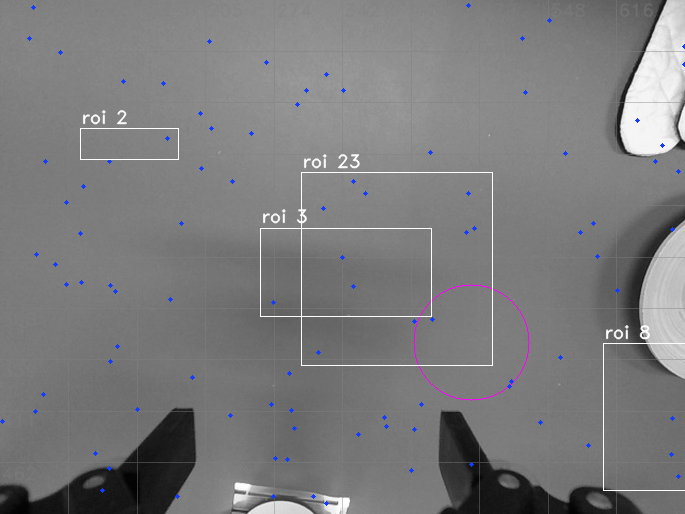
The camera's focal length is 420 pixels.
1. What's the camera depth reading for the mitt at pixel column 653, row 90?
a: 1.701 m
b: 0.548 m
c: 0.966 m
b: 0.548 m
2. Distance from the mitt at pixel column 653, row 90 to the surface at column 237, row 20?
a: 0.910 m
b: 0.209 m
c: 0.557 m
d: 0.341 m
c: 0.557 m
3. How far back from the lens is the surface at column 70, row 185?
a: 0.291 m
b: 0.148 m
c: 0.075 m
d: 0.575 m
d: 0.575 m
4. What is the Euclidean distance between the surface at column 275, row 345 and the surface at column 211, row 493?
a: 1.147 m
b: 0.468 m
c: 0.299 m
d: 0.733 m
c: 0.299 m
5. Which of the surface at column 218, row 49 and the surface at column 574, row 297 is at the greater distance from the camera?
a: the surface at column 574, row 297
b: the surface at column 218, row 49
a: the surface at column 574, row 297
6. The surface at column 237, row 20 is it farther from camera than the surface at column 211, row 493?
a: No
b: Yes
a: No
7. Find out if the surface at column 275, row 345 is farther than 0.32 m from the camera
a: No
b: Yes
b: Yes
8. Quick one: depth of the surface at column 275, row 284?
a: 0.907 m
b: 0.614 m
b: 0.614 m
